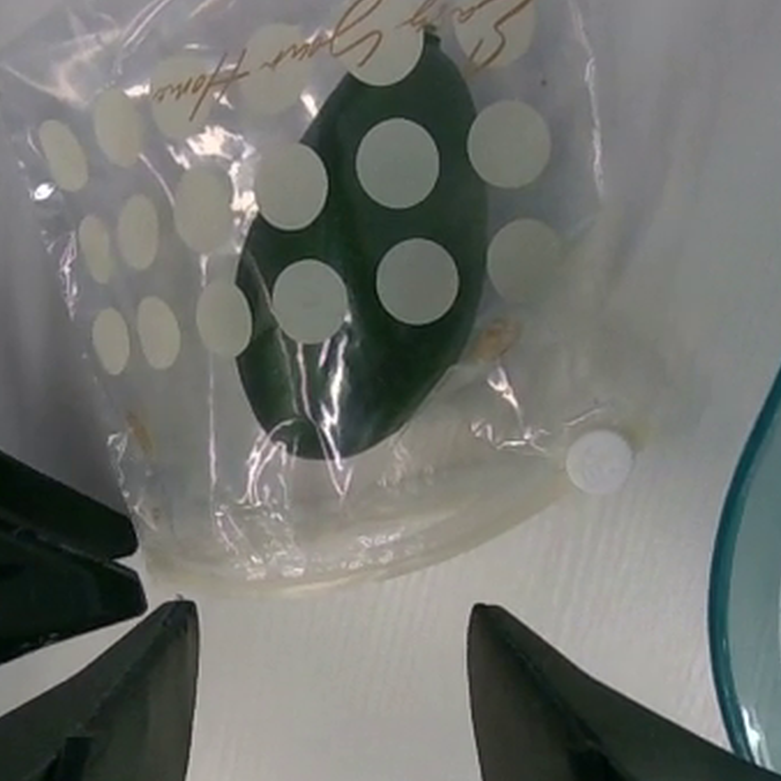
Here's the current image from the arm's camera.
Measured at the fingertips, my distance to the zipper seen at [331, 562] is 5 in.
